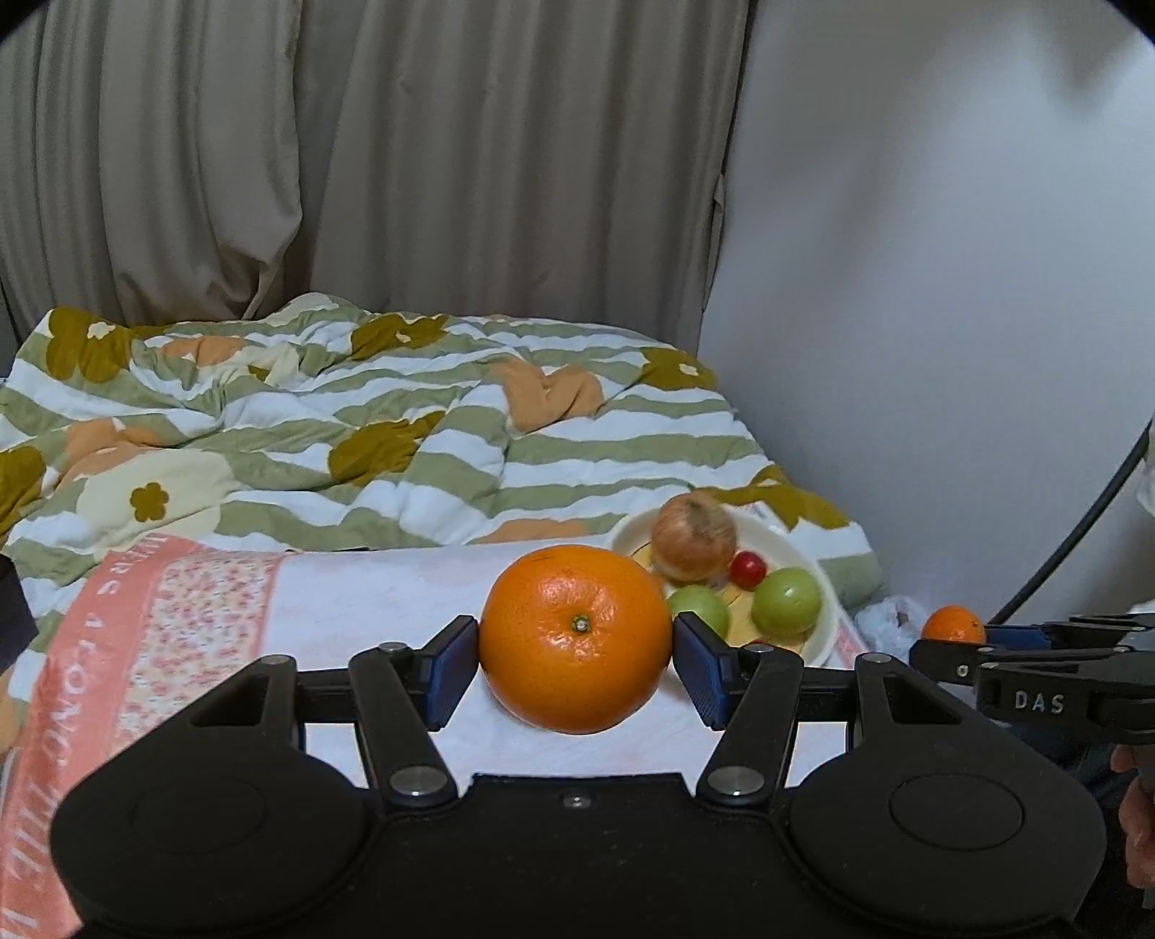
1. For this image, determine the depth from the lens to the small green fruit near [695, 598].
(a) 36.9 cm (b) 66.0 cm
a
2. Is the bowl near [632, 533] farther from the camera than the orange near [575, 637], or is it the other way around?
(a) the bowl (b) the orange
a
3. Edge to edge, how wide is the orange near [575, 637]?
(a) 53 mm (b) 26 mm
a
